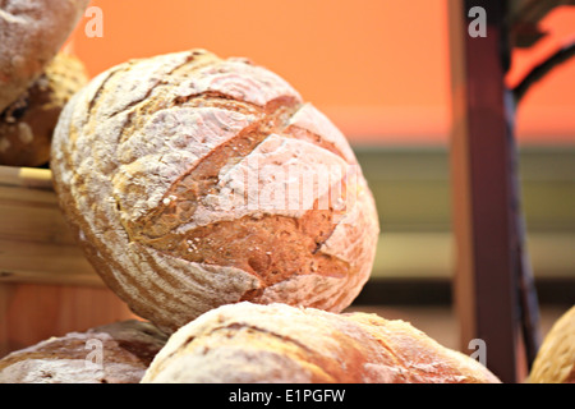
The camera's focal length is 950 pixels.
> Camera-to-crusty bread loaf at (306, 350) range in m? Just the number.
0.636
